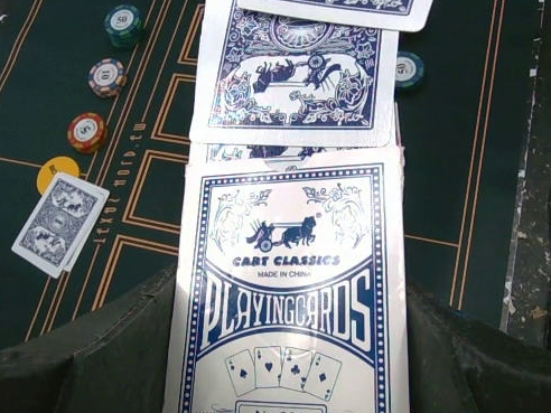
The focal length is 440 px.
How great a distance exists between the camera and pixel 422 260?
0.372 metres

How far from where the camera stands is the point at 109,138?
469 mm

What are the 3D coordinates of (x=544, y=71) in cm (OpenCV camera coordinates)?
(25.6, -12.9, 41.0)

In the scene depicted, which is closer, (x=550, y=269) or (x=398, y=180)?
(x=398, y=180)

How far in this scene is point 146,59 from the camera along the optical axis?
0.493 m

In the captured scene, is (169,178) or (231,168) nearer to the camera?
(231,168)

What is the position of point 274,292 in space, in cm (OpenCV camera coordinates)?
(0.0, 2.3, 11.7)

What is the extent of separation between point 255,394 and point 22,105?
1.673 ft

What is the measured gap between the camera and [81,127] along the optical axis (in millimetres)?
464

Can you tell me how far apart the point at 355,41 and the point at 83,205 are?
0.382 metres

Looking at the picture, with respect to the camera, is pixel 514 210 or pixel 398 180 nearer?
pixel 398 180

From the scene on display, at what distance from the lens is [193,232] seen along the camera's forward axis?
0.130 metres

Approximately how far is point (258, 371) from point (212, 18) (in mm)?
117

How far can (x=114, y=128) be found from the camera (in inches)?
18.56

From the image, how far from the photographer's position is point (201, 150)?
14.0 centimetres

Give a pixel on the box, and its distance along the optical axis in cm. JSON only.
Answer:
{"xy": [289, 321], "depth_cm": 11.3}

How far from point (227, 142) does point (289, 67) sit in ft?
0.102

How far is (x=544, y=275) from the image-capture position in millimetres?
356
